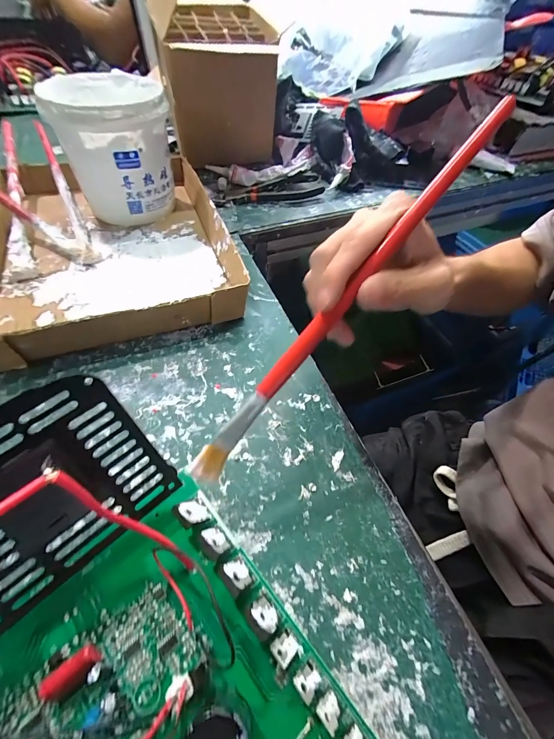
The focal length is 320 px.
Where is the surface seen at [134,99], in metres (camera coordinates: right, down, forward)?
(-0.165, -0.311, 0.371)

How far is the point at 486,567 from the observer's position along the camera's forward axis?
0.315 meters

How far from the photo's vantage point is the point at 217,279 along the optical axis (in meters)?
0.342

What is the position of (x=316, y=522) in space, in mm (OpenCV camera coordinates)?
(26, 98, 206)

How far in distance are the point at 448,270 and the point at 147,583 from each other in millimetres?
244

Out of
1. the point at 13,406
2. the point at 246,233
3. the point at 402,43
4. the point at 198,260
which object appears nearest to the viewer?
the point at 13,406

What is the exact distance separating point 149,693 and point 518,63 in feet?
3.256

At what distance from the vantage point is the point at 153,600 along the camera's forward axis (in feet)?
0.572

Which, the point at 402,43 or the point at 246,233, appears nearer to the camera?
the point at 246,233

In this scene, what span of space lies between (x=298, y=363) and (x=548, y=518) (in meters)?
0.292

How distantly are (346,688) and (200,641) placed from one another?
0.077 metres

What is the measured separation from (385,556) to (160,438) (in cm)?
16.8

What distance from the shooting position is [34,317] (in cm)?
29.2

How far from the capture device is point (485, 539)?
31.6 cm

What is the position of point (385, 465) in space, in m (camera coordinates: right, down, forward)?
(0.144, 0.128, 0.430)

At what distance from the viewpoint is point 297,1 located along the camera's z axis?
462mm

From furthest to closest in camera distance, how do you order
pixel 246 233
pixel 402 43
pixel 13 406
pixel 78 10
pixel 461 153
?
pixel 78 10 > pixel 402 43 > pixel 246 233 > pixel 461 153 > pixel 13 406

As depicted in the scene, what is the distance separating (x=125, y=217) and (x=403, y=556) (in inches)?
17.04

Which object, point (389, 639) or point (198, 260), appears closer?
point (389, 639)

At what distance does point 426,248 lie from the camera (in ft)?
0.641

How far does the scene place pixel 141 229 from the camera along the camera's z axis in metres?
0.384

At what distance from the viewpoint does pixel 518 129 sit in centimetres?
51.7

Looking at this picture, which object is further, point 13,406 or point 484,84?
point 484,84
